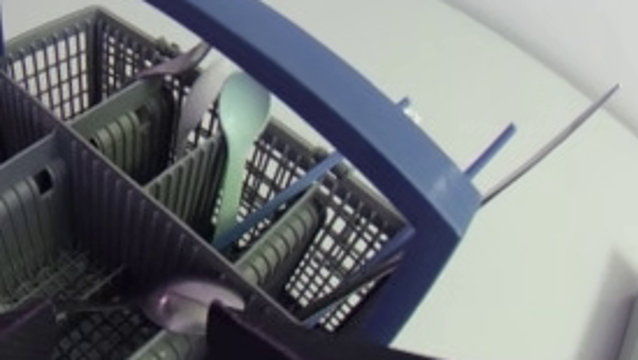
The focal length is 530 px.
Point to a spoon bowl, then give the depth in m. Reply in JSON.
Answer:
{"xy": [193, 291], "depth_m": 0.187}

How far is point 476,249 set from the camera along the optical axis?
1.322 feet

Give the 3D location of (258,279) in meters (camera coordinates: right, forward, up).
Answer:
(-0.024, 0.211, -0.040)

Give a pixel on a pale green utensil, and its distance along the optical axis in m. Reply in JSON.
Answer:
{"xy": [233, 135], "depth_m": 0.240}

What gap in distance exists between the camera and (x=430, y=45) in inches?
22.50

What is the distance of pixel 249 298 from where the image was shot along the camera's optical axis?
0.193 meters

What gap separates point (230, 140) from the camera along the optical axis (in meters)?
0.241

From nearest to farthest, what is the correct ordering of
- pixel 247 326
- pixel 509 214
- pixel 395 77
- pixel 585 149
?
pixel 247 326 → pixel 509 214 → pixel 395 77 → pixel 585 149

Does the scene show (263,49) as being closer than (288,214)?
Yes

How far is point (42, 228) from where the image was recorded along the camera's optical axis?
0.229 metres

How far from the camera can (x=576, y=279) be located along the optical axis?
0.421 m

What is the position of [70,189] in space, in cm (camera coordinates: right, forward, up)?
(-11.7, 23.0, -0.5)

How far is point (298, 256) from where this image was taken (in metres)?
0.244

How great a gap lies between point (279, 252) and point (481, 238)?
24.5 cm

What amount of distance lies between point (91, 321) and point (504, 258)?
312 mm

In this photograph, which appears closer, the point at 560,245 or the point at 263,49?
the point at 263,49

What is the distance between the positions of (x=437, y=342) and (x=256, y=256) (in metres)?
0.186

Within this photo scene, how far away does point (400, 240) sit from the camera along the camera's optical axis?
0.746ft

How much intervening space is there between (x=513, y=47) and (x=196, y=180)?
1.773 ft
